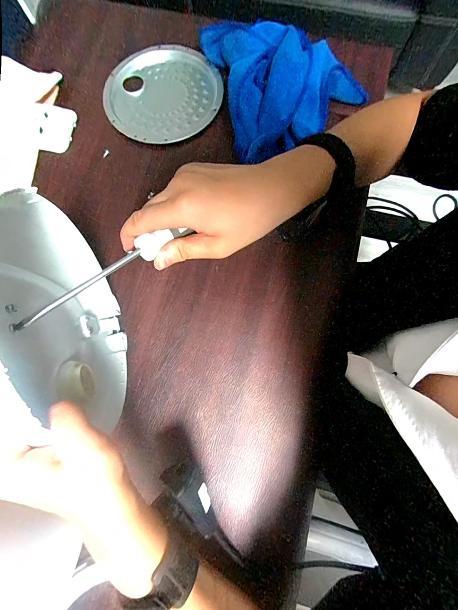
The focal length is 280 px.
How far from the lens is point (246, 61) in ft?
1.264

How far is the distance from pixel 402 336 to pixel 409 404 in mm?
56

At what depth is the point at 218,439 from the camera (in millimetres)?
326

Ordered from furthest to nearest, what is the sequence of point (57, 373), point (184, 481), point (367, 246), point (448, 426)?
1. point (367, 246)
2. point (184, 481)
3. point (57, 373)
4. point (448, 426)

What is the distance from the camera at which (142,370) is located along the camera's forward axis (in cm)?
34.3

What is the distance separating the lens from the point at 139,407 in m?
0.335

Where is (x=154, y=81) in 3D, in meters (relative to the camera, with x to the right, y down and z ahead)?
(-0.120, -0.361, 0.448)

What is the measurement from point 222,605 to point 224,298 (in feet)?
0.937

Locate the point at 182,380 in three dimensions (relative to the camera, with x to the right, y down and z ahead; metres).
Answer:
(-0.057, 0.093, 0.342)

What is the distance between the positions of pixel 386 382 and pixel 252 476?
0.703ft

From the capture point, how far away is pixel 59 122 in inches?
16.79

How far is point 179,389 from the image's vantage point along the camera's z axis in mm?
339

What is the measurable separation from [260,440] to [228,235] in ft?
0.796

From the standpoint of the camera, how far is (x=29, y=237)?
24.7 cm

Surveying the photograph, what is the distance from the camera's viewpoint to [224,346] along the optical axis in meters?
0.349

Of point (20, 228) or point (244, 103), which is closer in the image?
point (20, 228)

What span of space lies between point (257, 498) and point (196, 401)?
0.125 m

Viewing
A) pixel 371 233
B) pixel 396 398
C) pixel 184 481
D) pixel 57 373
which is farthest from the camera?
pixel 371 233

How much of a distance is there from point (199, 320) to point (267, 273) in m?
0.106

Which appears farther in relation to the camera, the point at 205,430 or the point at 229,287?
the point at 229,287

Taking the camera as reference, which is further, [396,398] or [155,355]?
[155,355]

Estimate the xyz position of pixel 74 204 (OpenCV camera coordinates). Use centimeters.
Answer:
(-22.4, -14.6, 40.1)

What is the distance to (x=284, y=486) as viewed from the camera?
1.017 ft
